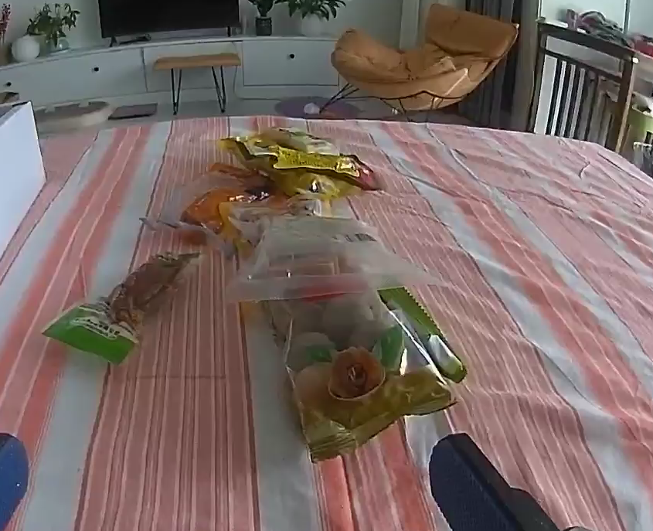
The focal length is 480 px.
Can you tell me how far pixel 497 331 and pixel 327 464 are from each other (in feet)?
0.530

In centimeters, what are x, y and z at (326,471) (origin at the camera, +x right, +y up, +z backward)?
(0.3, -9.6, -21.0)

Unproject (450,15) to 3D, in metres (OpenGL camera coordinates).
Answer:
(0.714, 1.307, -2.224)

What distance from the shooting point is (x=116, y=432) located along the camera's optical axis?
21.3cm

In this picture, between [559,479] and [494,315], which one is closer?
[559,479]

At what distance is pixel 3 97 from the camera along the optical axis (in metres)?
2.125

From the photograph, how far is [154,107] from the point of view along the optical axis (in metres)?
2.535

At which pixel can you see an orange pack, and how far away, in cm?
(213, 210), 39.1 cm

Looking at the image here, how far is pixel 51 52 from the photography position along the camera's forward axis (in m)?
2.393

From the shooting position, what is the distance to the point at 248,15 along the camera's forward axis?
2.626 metres

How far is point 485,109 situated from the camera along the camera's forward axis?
2.541 metres

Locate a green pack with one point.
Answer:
(93, 330)

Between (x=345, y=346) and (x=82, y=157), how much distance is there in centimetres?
47.1

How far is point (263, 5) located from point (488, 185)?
257.0 cm

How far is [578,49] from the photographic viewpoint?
197.2 centimetres

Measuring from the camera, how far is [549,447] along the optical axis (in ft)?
0.762

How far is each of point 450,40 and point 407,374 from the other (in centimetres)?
241.3

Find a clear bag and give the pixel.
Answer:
(314, 263)

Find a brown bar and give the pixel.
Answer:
(154, 281)

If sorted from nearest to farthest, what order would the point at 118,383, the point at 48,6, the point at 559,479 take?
the point at 559,479 < the point at 118,383 < the point at 48,6

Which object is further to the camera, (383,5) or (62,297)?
(383,5)

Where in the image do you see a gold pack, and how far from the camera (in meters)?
(361,386), 0.212 meters
